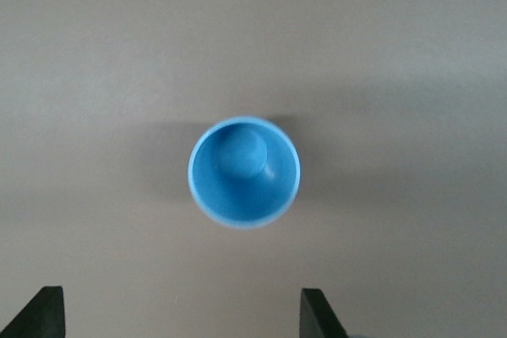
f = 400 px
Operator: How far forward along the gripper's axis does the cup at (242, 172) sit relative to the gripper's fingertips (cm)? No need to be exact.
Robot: 24 cm.
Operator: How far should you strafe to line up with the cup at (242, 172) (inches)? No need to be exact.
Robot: Right by 2 in.
